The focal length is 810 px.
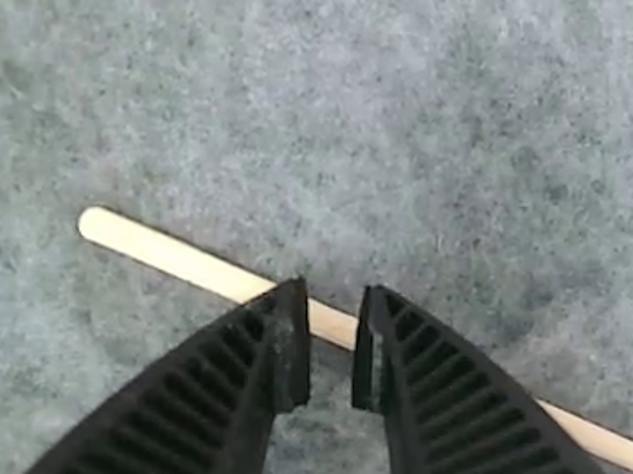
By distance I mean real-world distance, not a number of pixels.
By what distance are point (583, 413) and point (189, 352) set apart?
0.312ft

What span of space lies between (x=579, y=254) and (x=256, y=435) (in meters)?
0.092

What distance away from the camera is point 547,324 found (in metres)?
0.167

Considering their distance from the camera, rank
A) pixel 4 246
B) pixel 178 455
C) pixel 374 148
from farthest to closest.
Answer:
pixel 374 148
pixel 4 246
pixel 178 455

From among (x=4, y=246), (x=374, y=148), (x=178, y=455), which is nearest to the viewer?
(x=178, y=455)

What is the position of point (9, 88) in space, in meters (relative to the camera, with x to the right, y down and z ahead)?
(-0.050, -0.025, 0.137)

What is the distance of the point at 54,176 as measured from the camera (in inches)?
5.45

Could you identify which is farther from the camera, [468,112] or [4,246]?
[468,112]

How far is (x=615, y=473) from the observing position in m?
0.171

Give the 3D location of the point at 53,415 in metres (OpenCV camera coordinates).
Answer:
(-0.042, 0.029, 0.137)

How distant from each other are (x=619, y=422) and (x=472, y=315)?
0.137 ft

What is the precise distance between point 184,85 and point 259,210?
26 mm

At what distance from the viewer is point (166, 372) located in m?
0.106

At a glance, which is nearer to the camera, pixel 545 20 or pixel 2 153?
pixel 2 153

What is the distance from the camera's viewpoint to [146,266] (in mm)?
143

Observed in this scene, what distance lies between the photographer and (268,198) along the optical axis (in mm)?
150

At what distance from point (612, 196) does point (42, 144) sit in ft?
0.381

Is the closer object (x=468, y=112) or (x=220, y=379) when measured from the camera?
(x=220, y=379)

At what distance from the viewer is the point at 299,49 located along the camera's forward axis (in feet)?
0.502

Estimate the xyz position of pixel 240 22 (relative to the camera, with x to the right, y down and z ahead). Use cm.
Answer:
(-1.4, -4.0, 14.9)

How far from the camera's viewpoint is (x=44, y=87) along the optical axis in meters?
0.138

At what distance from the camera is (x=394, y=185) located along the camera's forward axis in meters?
0.158

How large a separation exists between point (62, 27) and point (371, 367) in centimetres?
7.7
